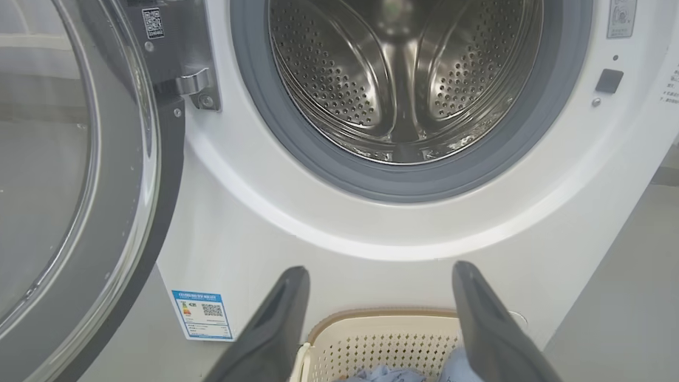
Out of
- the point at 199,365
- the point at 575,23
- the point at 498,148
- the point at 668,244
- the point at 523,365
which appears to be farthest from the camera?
the point at 668,244

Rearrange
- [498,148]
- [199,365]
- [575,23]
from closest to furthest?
1. [575,23]
2. [498,148]
3. [199,365]

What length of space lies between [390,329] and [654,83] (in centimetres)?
41.5

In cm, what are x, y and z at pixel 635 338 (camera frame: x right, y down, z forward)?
(54.9, 27.5, 58.4)

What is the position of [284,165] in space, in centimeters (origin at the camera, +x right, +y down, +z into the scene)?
(-5.7, -2.6, 40.3)

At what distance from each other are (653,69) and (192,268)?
54.8 cm

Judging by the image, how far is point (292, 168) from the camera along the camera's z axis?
405mm

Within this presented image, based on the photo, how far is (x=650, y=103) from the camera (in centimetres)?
31.3

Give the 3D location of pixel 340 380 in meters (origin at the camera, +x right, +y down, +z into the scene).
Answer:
(0.002, 0.251, 0.466)

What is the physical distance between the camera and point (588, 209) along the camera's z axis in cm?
38.3

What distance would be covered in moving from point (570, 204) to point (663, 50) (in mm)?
172

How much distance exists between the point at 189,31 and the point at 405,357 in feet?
1.545

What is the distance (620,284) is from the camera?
0.702 meters

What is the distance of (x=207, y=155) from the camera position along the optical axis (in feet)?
1.287

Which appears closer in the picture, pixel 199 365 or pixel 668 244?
pixel 199 365

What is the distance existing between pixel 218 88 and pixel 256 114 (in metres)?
0.040

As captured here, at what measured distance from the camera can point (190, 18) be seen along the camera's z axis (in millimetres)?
309

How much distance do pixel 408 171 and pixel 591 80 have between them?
207 mm

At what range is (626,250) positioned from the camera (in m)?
0.805

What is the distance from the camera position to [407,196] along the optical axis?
1.364ft

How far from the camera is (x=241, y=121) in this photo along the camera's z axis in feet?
1.239

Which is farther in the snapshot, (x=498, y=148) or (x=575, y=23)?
(x=498, y=148)

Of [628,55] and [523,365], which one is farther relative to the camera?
[628,55]
